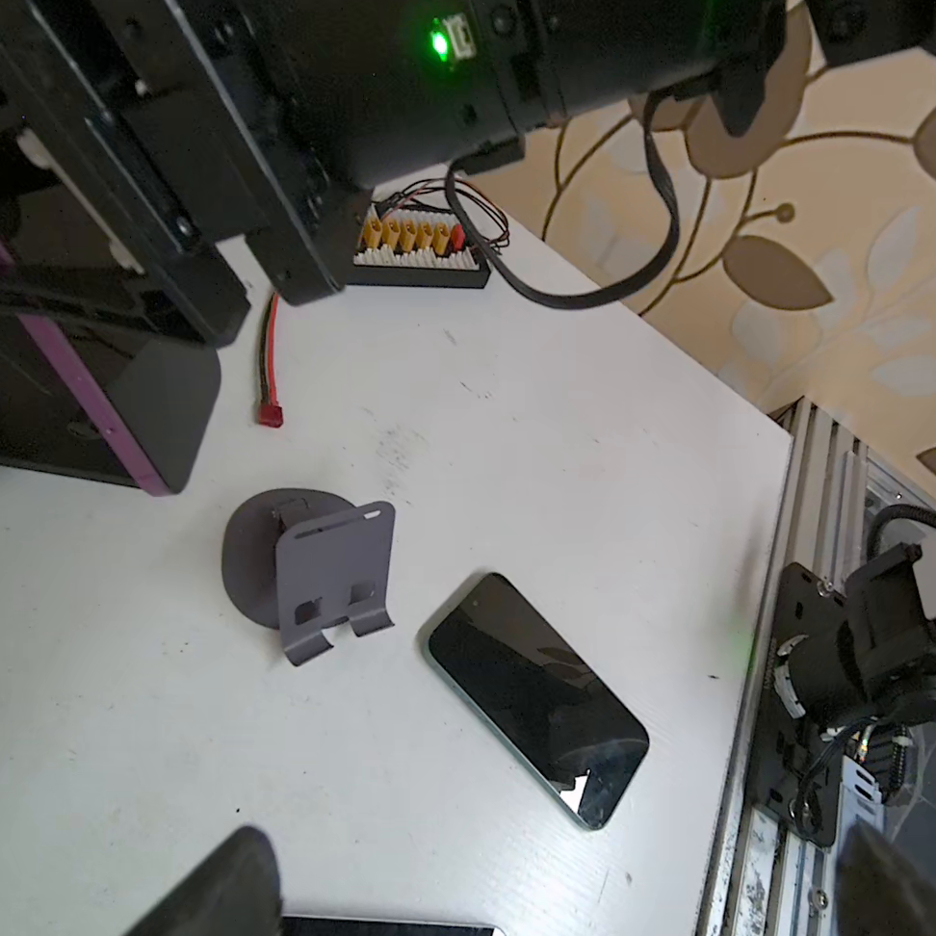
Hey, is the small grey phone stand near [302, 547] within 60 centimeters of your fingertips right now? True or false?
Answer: true
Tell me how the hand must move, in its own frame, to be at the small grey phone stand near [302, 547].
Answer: 11.6 centimeters left, 6.6 centimeters down and 19.7 centimeters forward
